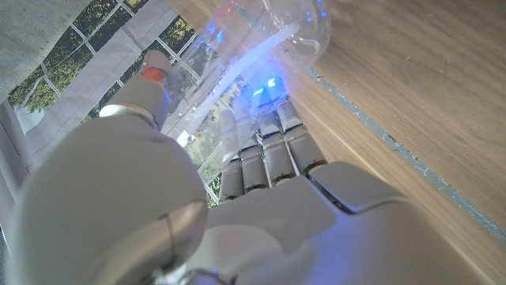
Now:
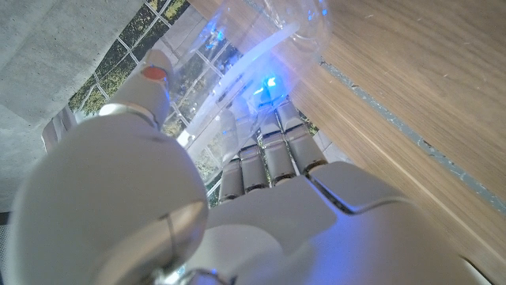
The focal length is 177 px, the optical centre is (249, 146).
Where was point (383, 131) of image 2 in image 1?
[350, 126]
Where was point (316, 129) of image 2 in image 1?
hidden
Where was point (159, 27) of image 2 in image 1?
[120, 15]
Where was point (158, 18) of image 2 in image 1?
[120, 5]
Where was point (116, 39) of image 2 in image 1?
[69, 26]
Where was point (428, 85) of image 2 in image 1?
[390, 71]
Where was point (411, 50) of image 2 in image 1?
[372, 29]
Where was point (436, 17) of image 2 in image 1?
out of view
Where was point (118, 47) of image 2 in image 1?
[71, 35]
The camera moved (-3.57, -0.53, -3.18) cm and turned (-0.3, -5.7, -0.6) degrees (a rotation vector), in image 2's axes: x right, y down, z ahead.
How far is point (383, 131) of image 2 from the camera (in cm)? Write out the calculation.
Same point in image 1: (350, 126)
Lens distortion: small
Without the rotation = (350, 126) rotated by (0.3, 5.7, 0.6) degrees = (375, 125)
Shift in x = 375 - 383 = -8 px, too small to triangulate
Estimated depth ≈ 28.2 cm
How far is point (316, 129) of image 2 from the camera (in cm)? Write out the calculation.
Same point in image 1: hidden, so can't triangulate
Estimated depth ≈ 52.7 cm
